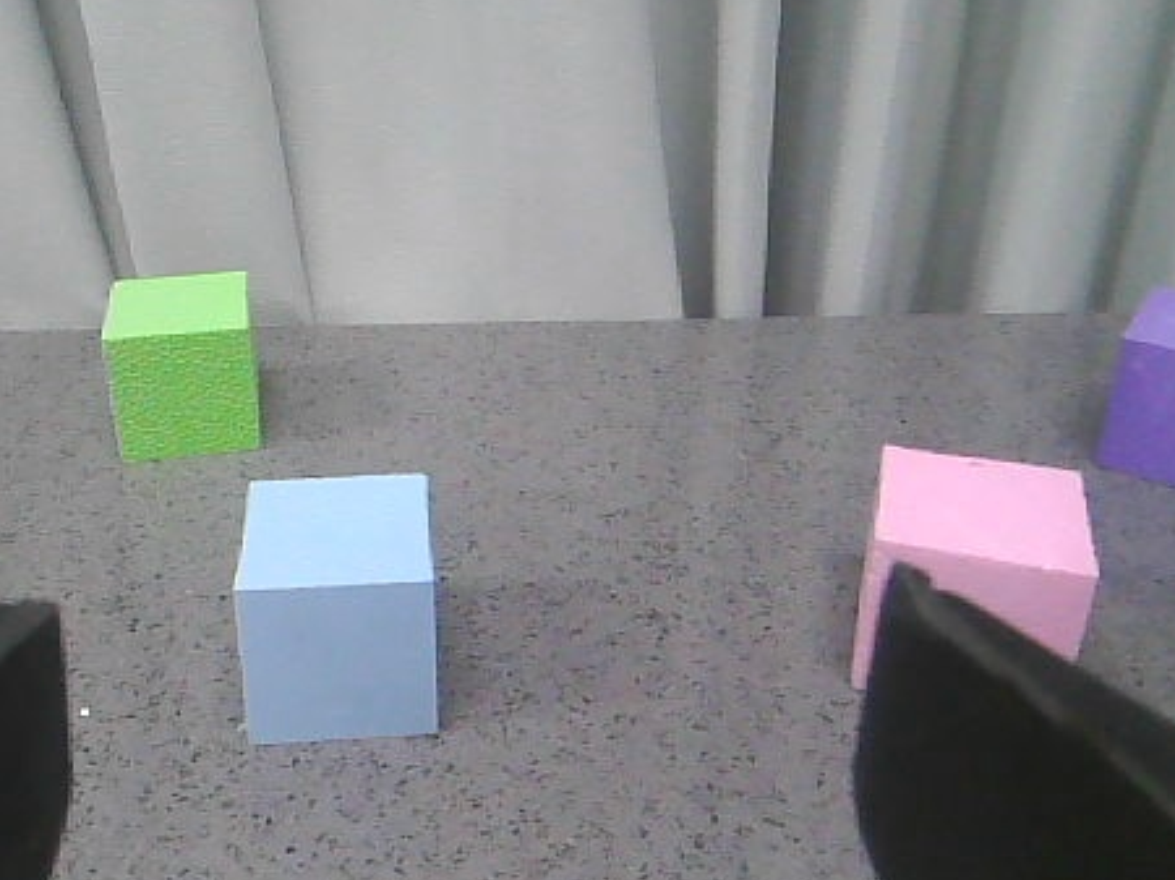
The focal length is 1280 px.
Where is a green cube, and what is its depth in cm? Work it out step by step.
Position in the image: (176, 332)
Opposite edges: (171, 278), (189, 452)
Span in pixels = sqrt((189 - 171)**2 + (452 - 278)**2) = 175 px
Real span ~ 7.9 cm
Distance = focal length * real span / span in pixels = 1280 * 7.9 / 175 = 57.8 cm
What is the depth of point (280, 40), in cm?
62.7
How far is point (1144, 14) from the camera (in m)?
0.625
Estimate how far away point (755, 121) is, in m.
0.631
